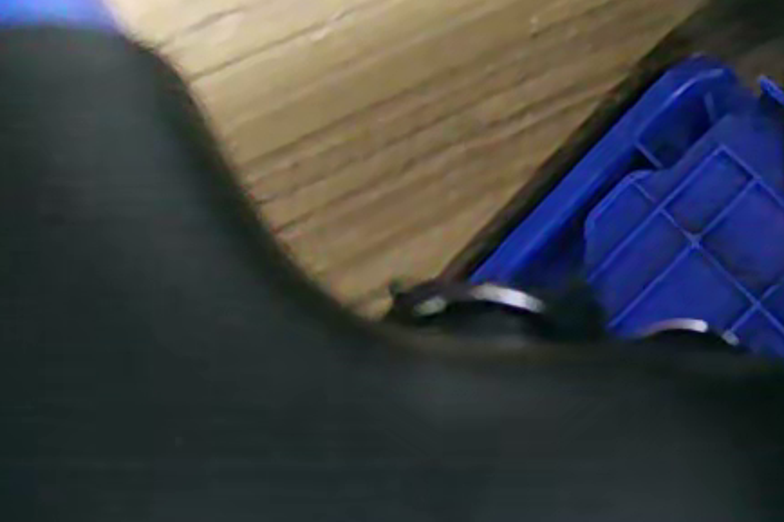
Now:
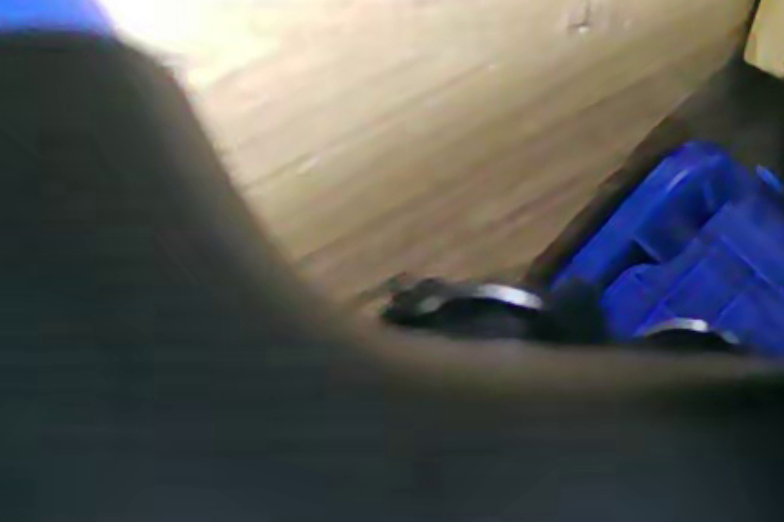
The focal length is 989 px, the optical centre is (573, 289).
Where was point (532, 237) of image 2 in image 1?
[536, 141]
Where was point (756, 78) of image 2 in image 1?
out of view
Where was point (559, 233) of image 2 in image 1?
[563, 141]
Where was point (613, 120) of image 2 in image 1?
[619, 24]
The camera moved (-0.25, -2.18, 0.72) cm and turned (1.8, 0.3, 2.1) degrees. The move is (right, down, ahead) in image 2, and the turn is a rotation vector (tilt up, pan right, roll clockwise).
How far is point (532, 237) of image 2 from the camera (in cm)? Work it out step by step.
Match in image 1: (536, 141)
Lens distortion: small
Without the rotation = (536, 141) rotated by (-1.8, -0.3, -2.1) degrees = (526, 174)
Parallax in y = 174 - 237 = -63 px
Pixels from centre = 174 - 289 = -115 px
Depth = (focal length × move down - pixels from centre × move ahead) / parallax = (989 × (-2.18) - (-115) × 0.72) / (-63) = (-2156.02 - (-82.8)) / (-63) = -2073.22 / (-63) = 32.9 cm
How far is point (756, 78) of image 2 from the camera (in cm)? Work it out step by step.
Match in image 1: out of view, so can't triangulate
Depth ≈ 36.8 cm
